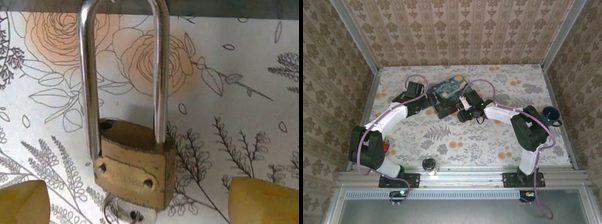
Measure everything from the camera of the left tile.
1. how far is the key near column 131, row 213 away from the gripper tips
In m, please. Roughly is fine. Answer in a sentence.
The key near column 131, row 213 sits 0.04 meters from the gripper's fingertips.
